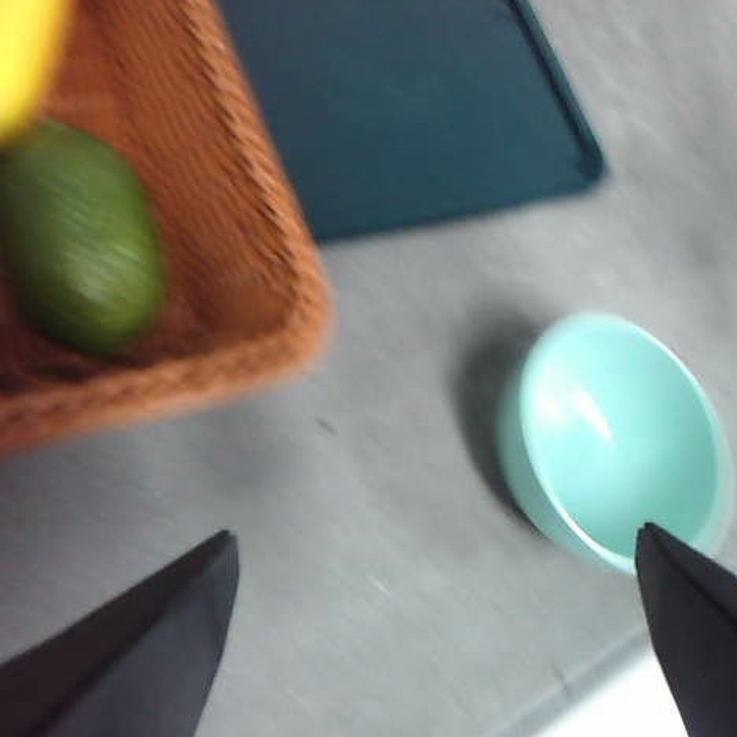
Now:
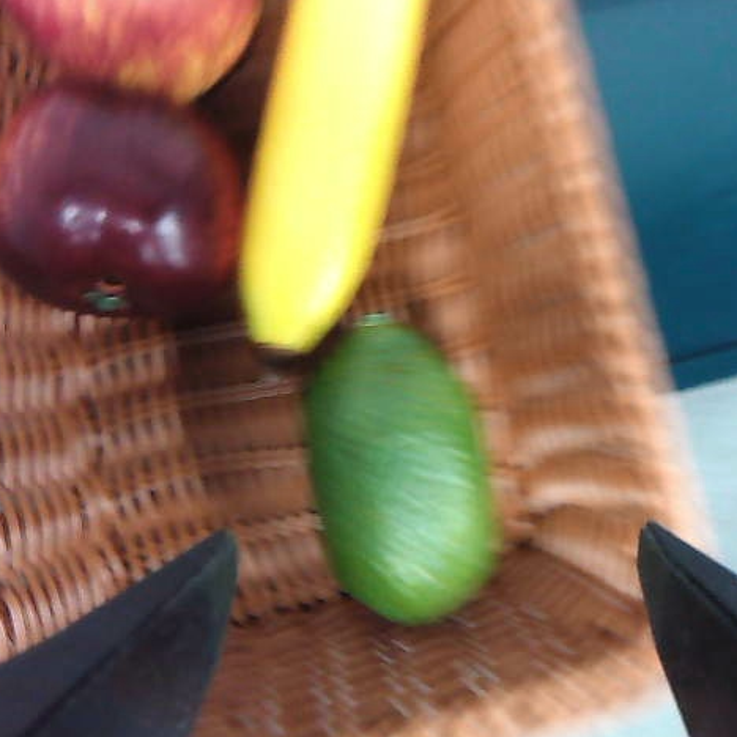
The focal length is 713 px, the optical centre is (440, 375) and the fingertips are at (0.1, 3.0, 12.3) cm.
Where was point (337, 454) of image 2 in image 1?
[24, 207]
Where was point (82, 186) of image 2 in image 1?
out of view
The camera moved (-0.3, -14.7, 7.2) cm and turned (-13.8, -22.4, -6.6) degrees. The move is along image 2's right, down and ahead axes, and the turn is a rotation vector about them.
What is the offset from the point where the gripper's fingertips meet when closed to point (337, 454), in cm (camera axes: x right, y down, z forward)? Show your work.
In image 1: (24, 207)
Lens distortion: small
With the camera's turn undone = (24, 207) rotated by (13.8, 22.4, 6.6) degrees = (351, 15)
Parallax in y = 15 - 454 = -439 px
Pixels from centre = 15 - 375 = -360 px
Depth = (focal length * move down - pixels from centre * move ahead) / parallax = (713 * (-14.7) - (-360) * 7.2) / (-439) = (-10481.1 - (-2592)) / (-439) = -7889.1 / (-439) = 18.0 cm
Right of the camera = (x - centre x) * depth / focal length = (337 - 440) * 18.0 / 713 = -2.6 cm
Down from the camera = (y - centre y) * depth / focal length = (454 - 375) * 18.0 / 713 = 2.0 cm
From the fingertips = (right, down, depth) - fingertips = (-2.6, 2.0, 18.0) - (0.1, 3.0, 12.3) = (-2.7, -1.0, 5.7) cm
Between the fingers? no
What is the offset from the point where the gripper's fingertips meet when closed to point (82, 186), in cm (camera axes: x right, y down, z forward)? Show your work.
In image 1: out of view, so can't triangulate
Depth: about 17.0 cm
Right of the camera = (x - centre x) * depth / focal length = (82 - 440) * 17.0 / 713 = -8.5 cm
Down from the camera = (y - centre y) * depth / focal length = (186 - 375) * 17.0 / 713 = -4.5 cm
From the fingertips = (right, down, depth) - fingertips = (-8.5, -4.5, 17.0) - (0.1, 3.0, 12.3) = (-8.6, -7.5, 4.7) cm
Between the fingers? no
